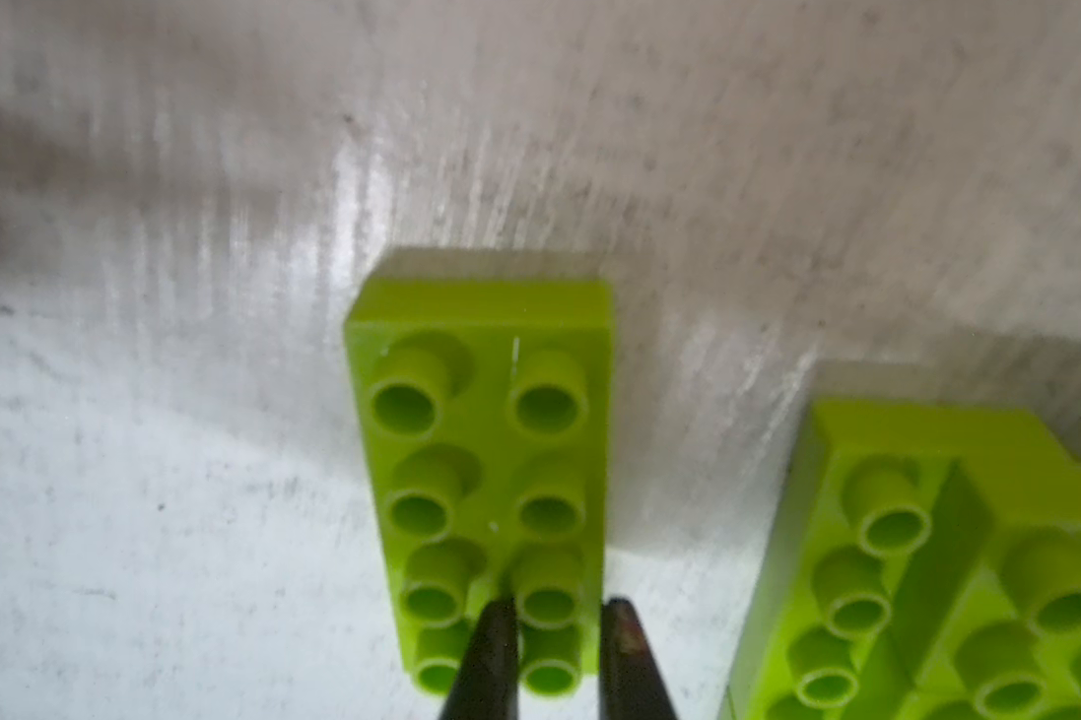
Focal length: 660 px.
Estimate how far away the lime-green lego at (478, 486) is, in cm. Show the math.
Real size ≈ 3.0 cm
Opposite edges: (371, 485), (604, 488)
Apparent size = sqrt((604 - 371)^2 + (488 - 485)^2) = 233 px
Distance from the camera = focal length * real size / apparent size = 660 * 3.0 / 233 = 8.5 cm
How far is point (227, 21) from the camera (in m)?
0.07
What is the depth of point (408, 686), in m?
0.12
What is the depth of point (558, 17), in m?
0.07
